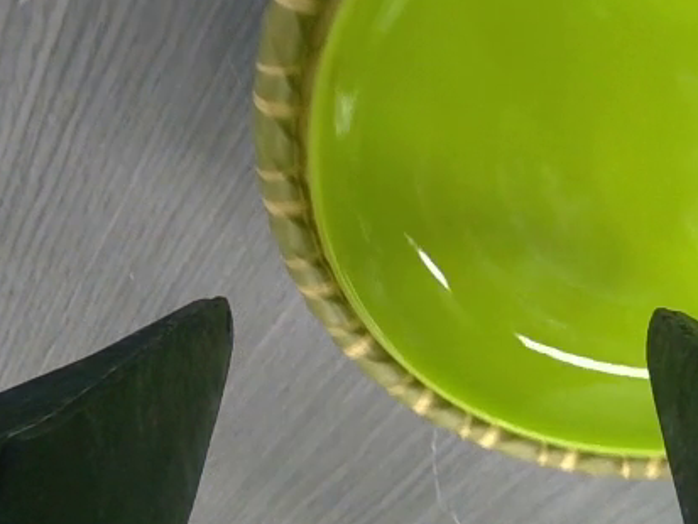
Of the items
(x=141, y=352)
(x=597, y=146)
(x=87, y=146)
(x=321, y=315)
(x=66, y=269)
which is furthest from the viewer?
(x=66, y=269)

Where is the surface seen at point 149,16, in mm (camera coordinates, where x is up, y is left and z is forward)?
(55, 44, 169)

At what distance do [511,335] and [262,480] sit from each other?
0.426ft

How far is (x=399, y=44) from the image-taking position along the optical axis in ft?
0.43

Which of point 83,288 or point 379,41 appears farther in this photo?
point 83,288

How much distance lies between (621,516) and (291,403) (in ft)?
0.41

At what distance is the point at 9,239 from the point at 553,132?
153 mm

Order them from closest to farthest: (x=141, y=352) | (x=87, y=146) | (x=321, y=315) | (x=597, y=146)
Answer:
(x=141, y=352) < (x=597, y=146) < (x=321, y=315) < (x=87, y=146)

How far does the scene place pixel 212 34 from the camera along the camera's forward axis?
16.9cm

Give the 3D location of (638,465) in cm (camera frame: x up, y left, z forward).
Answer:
(-5.4, -7.6, 18.4)

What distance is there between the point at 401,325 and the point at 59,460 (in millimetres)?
87

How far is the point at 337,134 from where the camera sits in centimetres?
14.0

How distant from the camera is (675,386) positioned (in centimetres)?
12.6

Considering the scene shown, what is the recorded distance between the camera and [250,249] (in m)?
0.20

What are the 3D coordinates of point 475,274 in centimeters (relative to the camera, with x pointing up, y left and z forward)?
(-0.3, -2.9, 16.4)

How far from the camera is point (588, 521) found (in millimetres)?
255

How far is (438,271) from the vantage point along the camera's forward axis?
16.2 cm

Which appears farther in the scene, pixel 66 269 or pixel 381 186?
pixel 66 269

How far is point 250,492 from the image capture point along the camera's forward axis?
10.62 inches

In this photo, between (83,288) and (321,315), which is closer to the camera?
(321,315)

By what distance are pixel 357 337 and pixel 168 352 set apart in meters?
0.06

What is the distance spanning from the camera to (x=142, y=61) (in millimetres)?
176
